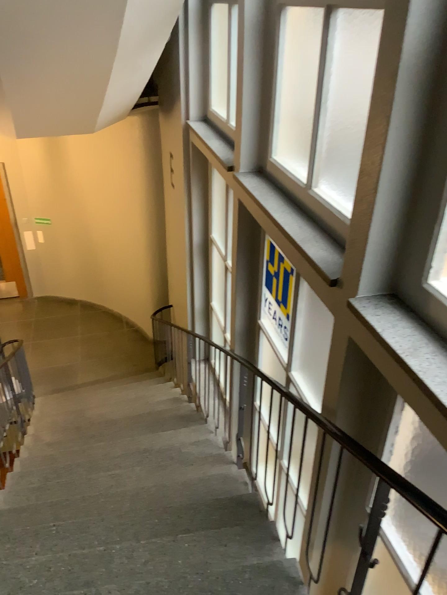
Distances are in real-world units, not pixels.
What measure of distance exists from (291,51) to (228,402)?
2.68 meters

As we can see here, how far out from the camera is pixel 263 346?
3.85 m

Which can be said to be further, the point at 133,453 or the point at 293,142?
the point at 133,453

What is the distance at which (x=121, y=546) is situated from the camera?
99.1 inches

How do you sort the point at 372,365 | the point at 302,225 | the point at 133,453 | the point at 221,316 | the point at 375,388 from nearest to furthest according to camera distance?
the point at 372,365
the point at 375,388
the point at 302,225
the point at 133,453
the point at 221,316

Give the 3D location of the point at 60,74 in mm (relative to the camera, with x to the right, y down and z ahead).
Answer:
(-1141, -1528, 3480)

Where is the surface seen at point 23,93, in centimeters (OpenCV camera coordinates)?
(-151, -150, 373)

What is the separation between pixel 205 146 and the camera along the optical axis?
13.8ft

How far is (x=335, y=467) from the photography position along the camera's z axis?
92.2 inches

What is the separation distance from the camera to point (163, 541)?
2521mm

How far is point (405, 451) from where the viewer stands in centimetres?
225

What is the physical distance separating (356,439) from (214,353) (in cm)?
217

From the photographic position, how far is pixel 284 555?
2283mm

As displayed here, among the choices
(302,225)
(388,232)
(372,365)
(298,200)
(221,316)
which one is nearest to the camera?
(388,232)

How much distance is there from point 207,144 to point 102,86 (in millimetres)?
939

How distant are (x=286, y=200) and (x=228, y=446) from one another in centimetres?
203

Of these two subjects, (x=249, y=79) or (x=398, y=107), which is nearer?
(x=398, y=107)

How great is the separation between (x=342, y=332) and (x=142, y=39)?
2.43 metres

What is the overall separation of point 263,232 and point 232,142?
84cm

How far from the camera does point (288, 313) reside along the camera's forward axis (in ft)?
10.5

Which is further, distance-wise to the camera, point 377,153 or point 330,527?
point 330,527

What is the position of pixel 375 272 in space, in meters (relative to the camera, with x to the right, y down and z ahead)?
(0.57, -0.07, 1.85)

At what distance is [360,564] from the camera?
1565mm
